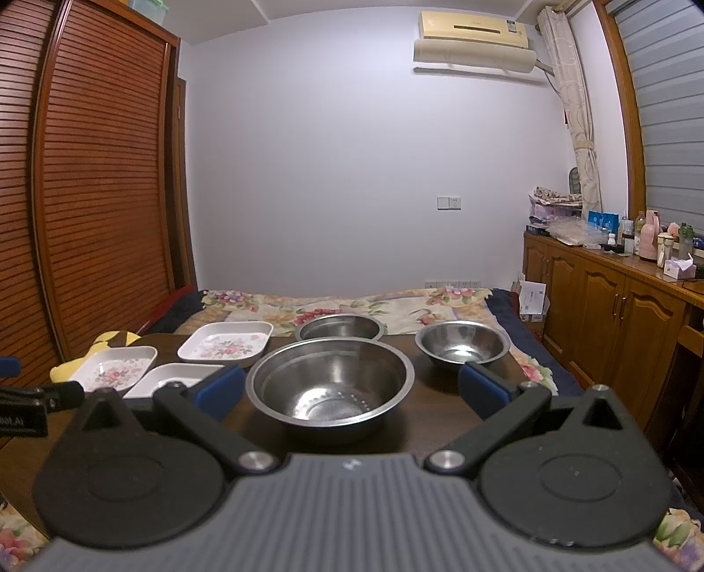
plates visible:
YES
point <326, 87> distance to camera:
1.98 m
camera depth of the small bowl at <462, 343>:
0.46 m
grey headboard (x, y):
not found
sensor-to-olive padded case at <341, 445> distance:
can't see any olive padded case
range to the large bowl at <330, 383>:
0.39 m
point <478, 179> observed depth:
2.09 m
